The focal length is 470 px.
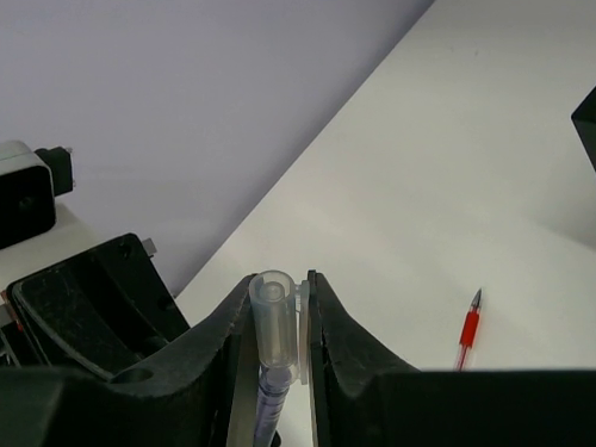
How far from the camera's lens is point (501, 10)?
63.2cm

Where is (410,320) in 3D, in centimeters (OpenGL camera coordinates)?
(10.7, -9.2, -44.6)

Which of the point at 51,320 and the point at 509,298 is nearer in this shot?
the point at 51,320

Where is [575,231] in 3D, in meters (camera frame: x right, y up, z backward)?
(0.231, -0.007, -0.389)

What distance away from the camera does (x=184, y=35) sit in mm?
649

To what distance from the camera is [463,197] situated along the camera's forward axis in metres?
0.49

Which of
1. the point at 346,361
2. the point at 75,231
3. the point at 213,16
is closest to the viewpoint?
the point at 346,361

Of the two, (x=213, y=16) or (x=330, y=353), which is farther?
(x=213, y=16)

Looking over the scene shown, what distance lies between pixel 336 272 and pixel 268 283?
0.43m

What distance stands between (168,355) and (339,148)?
0.63 meters

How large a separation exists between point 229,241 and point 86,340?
565 mm

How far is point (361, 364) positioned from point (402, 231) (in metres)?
0.45

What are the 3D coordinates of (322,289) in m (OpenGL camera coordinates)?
(0.007, -0.018, -0.128)

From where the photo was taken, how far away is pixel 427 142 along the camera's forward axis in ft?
1.89

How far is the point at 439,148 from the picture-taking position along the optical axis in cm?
55.6

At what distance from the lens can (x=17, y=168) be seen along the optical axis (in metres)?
0.20

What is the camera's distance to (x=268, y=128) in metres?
0.75

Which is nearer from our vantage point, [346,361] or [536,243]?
[346,361]

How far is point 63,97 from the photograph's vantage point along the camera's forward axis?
2.032 feet

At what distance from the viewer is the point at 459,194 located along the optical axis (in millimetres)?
495

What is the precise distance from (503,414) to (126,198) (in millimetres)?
727

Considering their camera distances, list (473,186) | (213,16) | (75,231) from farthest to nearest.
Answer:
(213,16)
(473,186)
(75,231)

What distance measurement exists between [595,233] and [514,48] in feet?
0.97
